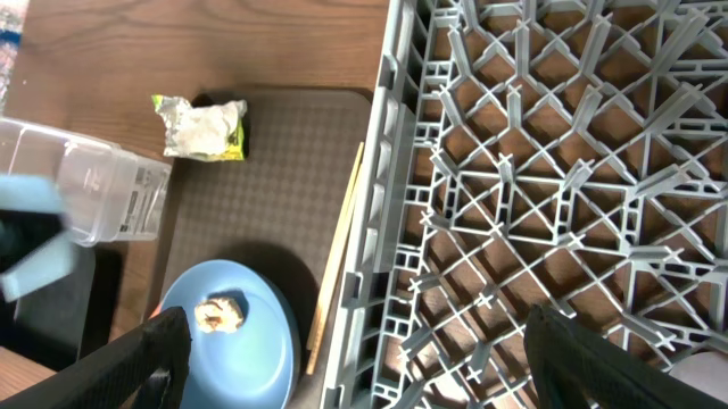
<question>What's the range from the camera to the blue plate located at (243, 362)? Roughly is fine.</question>
<answer>approximately 45 centimetres</answer>
<question>wrist camera vertical offset from the tool axis to the blue plate located at (243, 362)
Roughly is fine.</question>
<answer>29 centimetres down</answer>
<question>In image terms, is the blue plate located at (243, 362) left of the end effector? Reply YES or NO.</question>
<answer>YES</answer>
